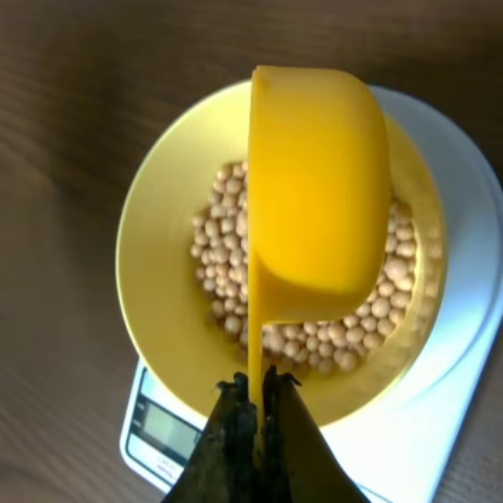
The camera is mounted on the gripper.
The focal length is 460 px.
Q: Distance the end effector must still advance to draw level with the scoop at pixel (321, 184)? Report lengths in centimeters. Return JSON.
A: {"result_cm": 2.0}
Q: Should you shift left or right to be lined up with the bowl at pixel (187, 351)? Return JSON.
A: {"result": "left"}
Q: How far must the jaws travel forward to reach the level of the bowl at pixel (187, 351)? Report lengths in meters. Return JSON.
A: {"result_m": 0.078}
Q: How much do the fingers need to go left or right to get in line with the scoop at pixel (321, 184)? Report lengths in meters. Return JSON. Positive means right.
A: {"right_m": 0.016}
